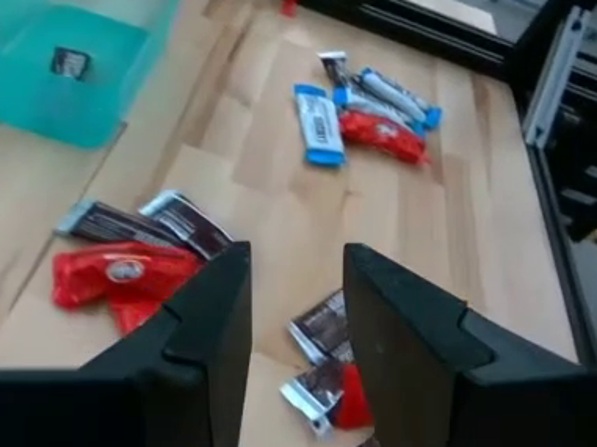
- to get to the teal bin seen at (x=49, y=36), which way does the gripper go and how far on each axis
[inches]
- To touch the teal bin seen at (x=49, y=36), the robot must shift its gripper 7.3 in left, 0.8 in up and 13.7 in forward.
- Looking at this frame, how far are the fingertips from the red candy seen at (x=372, y=130) (inches)?
- Distance from the claw tips to the red candy seen at (x=372, y=130) is estimated at 13.7 in.
